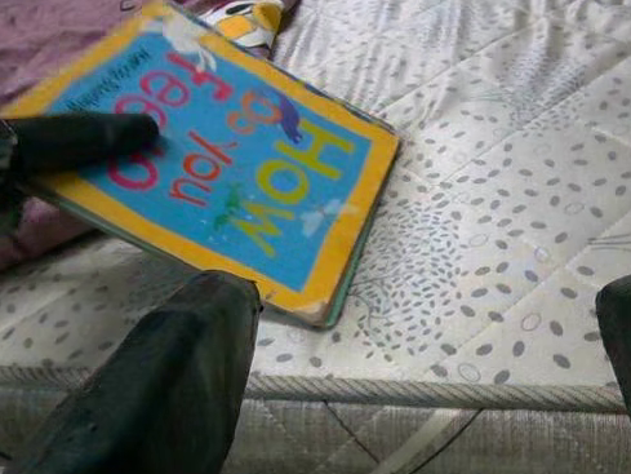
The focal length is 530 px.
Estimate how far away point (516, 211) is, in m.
0.311
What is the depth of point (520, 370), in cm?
24.7
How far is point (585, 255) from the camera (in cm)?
28.2
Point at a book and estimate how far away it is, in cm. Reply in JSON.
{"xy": [258, 185], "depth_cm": 31.2}
